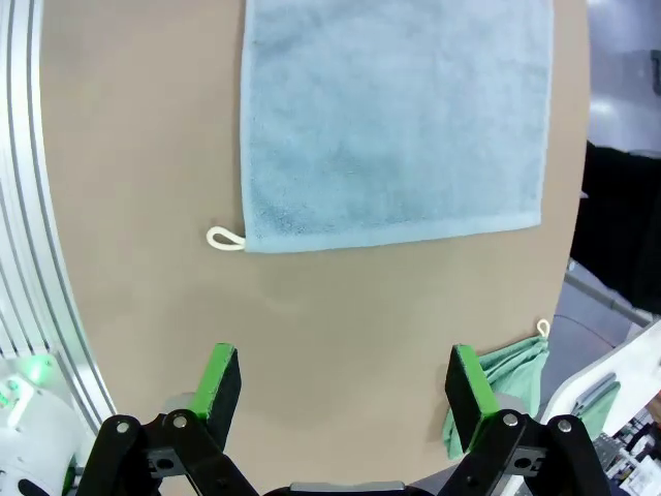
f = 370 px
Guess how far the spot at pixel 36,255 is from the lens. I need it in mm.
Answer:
357 mm.
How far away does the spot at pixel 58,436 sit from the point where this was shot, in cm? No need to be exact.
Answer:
37 cm.
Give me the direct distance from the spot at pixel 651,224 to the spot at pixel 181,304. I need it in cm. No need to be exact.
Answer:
92 cm.
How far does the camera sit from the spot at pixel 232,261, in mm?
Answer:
304 mm.
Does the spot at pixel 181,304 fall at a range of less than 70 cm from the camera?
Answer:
Yes.
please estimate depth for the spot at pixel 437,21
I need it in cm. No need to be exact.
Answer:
28 cm.
